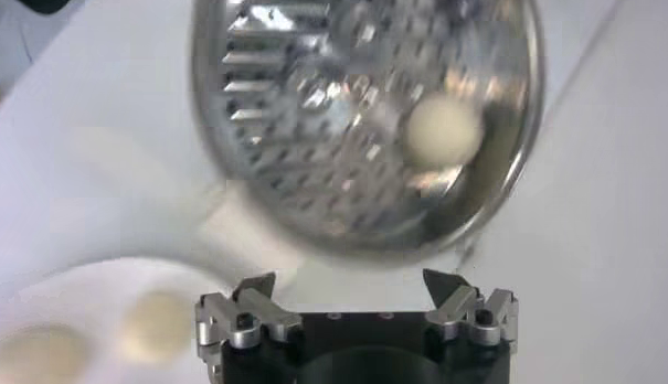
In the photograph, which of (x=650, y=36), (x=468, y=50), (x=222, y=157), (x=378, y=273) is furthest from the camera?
(x=650, y=36)

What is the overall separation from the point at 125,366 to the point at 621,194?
0.805 m

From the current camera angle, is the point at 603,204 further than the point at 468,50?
Yes

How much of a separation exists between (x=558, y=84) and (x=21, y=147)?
0.694m

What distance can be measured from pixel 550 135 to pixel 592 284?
0.284m

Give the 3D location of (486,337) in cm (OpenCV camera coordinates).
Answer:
(6.1, 5.8, 14.6)

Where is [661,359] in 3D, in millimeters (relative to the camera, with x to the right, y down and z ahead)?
(655, 334, 723)

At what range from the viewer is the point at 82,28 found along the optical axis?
0.381 m

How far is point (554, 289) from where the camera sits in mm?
606

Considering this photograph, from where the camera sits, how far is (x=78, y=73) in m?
0.384

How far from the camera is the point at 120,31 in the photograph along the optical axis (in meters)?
0.393

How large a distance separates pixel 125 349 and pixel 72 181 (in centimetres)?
19.7

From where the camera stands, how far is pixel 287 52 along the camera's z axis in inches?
12.79

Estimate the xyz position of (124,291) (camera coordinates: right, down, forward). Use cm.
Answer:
(-23.6, 11.2, 41.0)

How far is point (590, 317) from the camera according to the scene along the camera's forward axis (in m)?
0.642

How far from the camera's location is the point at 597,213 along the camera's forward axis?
0.627 metres

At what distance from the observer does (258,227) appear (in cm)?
45.9

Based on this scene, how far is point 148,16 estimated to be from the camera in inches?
15.75

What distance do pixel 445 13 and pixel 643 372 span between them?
80.4 centimetres

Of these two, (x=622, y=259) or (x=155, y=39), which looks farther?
(x=622, y=259)

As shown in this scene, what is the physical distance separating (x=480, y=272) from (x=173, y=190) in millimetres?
450

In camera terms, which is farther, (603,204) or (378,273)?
(603,204)

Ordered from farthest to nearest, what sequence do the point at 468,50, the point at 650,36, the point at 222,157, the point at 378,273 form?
the point at 650,36
the point at 378,273
the point at 468,50
the point at 222,157
